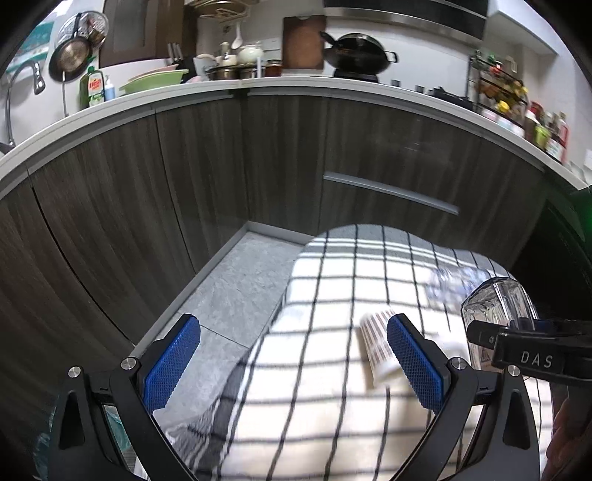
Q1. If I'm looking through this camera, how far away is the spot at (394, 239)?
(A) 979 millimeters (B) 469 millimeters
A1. B

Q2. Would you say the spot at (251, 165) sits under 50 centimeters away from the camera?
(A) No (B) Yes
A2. A

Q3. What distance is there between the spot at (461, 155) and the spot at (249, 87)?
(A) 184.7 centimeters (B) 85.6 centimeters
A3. B

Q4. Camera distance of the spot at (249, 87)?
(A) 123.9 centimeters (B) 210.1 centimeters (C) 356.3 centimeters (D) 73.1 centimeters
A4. D

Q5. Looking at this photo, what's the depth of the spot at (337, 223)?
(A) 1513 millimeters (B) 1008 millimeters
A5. B

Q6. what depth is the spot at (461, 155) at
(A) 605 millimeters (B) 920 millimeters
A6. A

